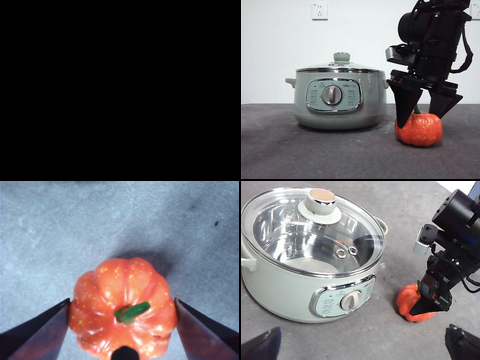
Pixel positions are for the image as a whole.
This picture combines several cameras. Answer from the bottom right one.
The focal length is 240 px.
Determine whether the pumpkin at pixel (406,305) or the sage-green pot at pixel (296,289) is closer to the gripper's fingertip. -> That would be the sage-green pot.
